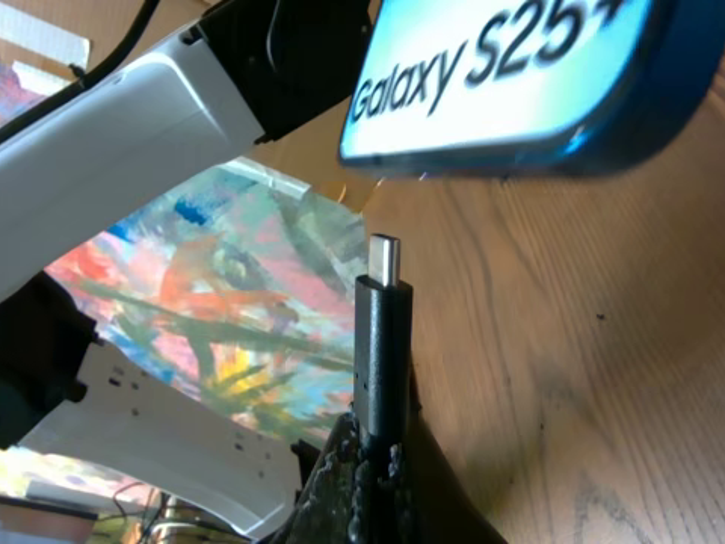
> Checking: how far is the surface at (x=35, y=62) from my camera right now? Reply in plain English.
The surface at (x=35, y=62) is at a depth of 29 in.
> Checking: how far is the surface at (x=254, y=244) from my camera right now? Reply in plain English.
The surface at (x=254, y=244) is at a depth of 38 in.
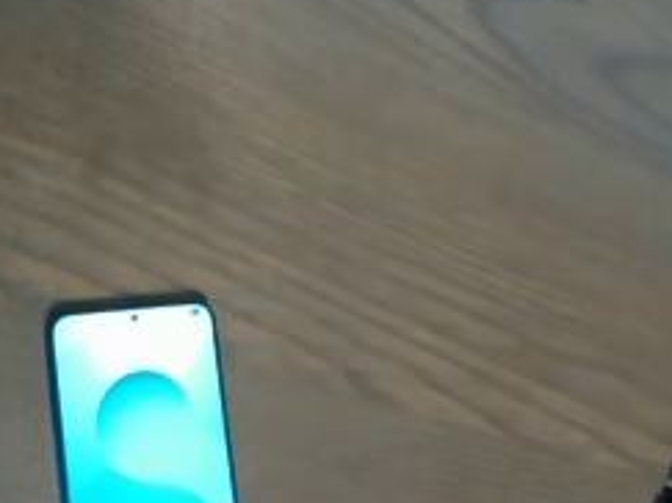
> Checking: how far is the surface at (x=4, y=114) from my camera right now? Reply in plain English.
The surface at (x=4, y=114) is at a depth of 14 in.
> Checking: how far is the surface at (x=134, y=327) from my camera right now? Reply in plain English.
The surface at (x=134, y=327) is at a depth of 15 in.
